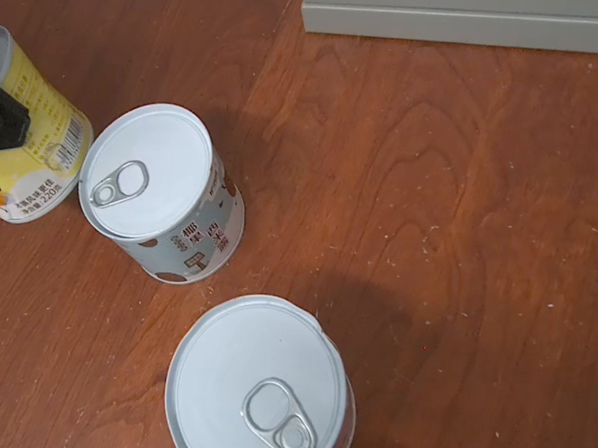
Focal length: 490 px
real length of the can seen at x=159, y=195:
3.7 in
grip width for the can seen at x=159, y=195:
2.6 in
